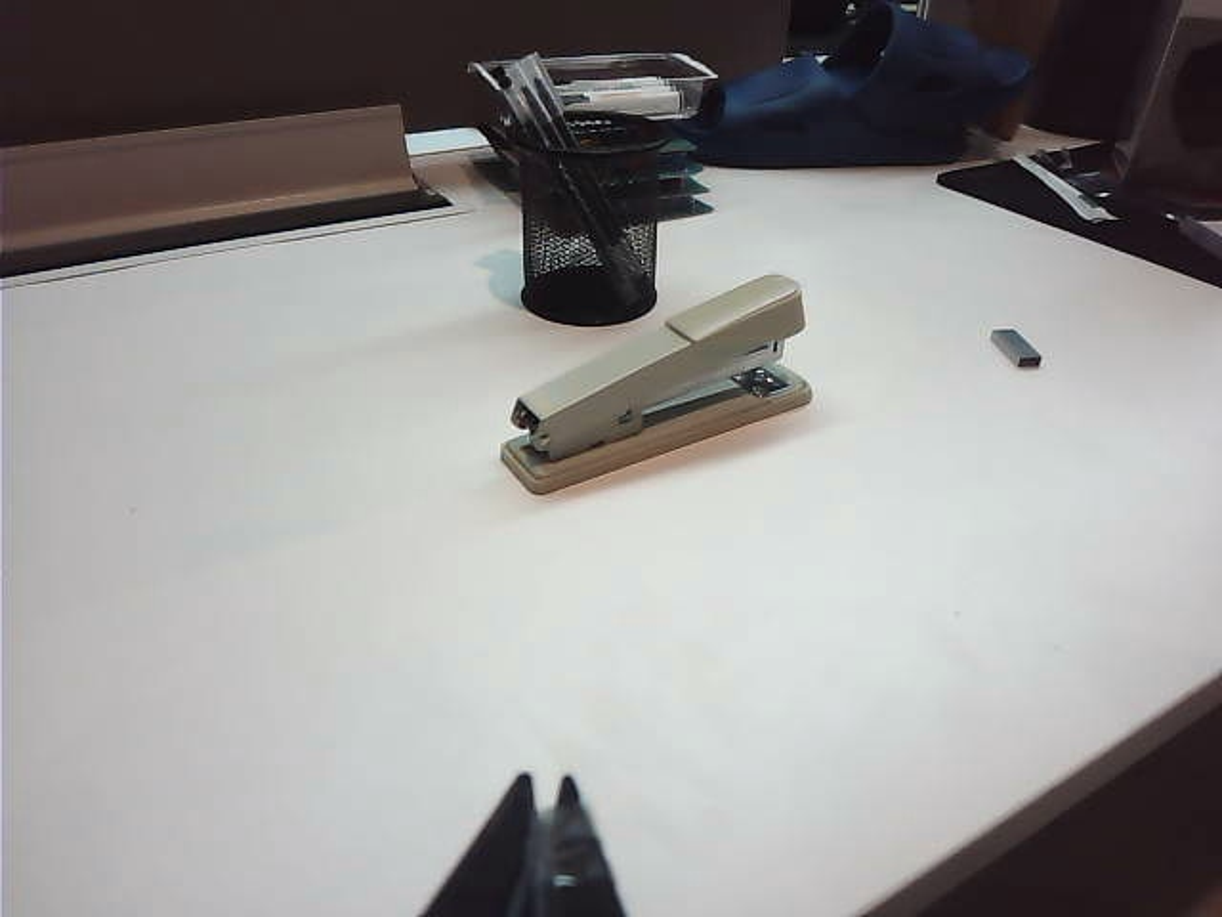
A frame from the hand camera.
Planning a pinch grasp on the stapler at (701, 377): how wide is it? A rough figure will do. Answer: I'd say 5 centimetres.
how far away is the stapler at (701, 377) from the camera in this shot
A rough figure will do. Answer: The depth is 39 centimetres.
